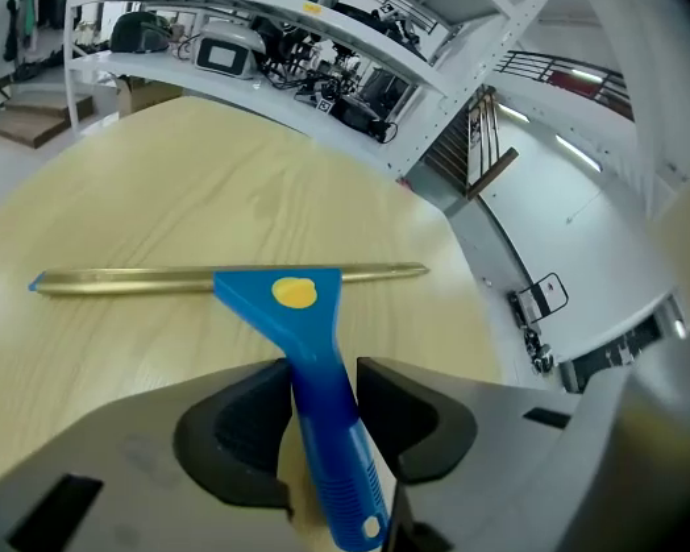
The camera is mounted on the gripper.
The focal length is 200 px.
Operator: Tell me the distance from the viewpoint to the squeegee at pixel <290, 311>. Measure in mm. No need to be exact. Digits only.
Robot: 107
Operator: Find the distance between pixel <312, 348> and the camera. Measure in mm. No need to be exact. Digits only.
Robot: 100
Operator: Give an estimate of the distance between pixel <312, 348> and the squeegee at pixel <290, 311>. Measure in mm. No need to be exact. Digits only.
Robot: 24
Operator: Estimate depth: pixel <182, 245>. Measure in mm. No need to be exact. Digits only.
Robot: 115
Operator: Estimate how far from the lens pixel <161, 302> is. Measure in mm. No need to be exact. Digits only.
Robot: 91
